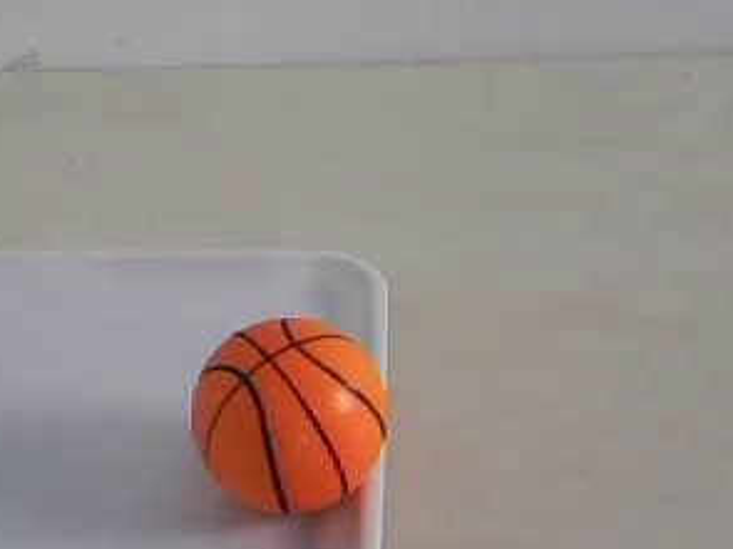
Q: Where in the image do you see an orange ball, and how far from the camera (in centimeters)? Return JSON.
A: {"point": [289, 416], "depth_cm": 34.7}
Q: Need depth of the spot at pixel (x=706, y=329) from the camera. In centimeters, please. Return JSON.
A: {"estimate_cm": 44.8}
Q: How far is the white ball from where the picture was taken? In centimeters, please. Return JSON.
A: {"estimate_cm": null}
